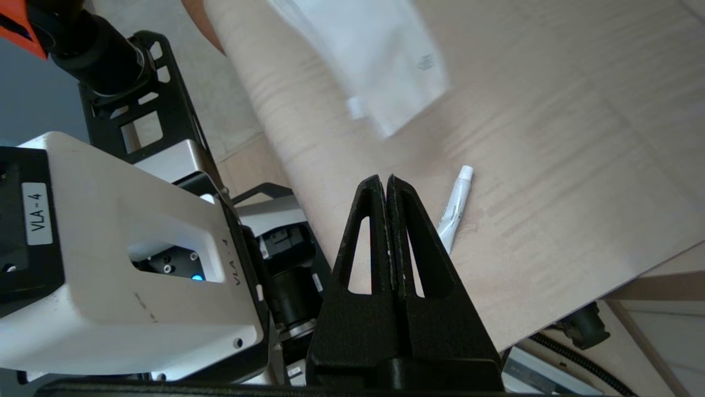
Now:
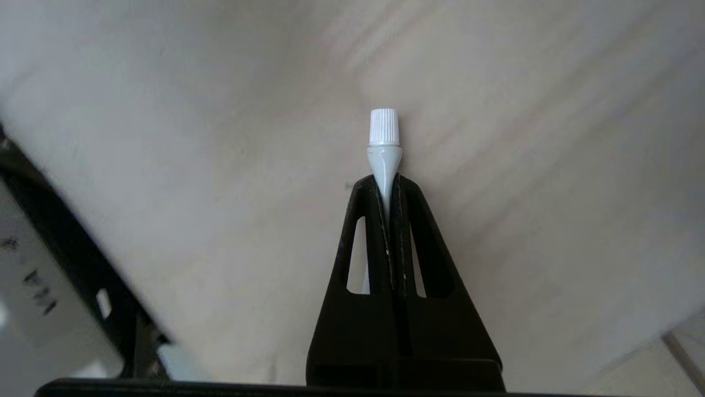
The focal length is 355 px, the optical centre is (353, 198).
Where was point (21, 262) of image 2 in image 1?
[229, 253]
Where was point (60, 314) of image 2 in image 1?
[240, 289]
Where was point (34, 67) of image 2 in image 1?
[322, 145]
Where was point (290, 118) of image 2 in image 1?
[424, 174]
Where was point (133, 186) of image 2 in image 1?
[352, 194]
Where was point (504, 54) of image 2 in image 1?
[517, 158]
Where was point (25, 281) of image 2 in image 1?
[230, 263]
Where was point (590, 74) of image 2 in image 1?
[554, 169]
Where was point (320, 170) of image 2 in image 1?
[435, 195]
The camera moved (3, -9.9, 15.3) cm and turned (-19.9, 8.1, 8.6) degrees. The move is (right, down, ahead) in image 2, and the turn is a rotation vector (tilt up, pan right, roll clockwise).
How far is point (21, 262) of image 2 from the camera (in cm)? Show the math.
Same point in image 1: (229, 253)
Lens distortion: small
With the camera's turn undone = (229, 253) rotated by (19.9, -8.1, -8.6) degrees = (170, 151)
Disparity in x = 170 - 21 = 149 px
Pixels from centre = 170 - 353 = -183 px
Depth = (focal length * move right - pixels from centre * move ahead) / disparity = (355 * 3 - (-183) * 15.3) / 149 = (1065 - (-2799.9)) / 149 = 3864.9 / 149 = 25.9 cm
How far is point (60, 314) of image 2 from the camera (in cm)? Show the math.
Same point in image 1: (240, 289)
Lens distortion: small
With the camera's turn undone = (240, 289) rotated by (19.9, -8.1, -8.6) degrees = (193, 185)
Disparity in x = 193 - 60 = 133 px
Pixels from centre = 193 - 353 = -160 px
Depth = (focal length * move right - pixels from centre * move ahead) / disparity = (355 * 3 - (-160) * 15.3) / 133 = (1065 - (-2448)) / 133 = 3513 / 133 = 26.4 cm
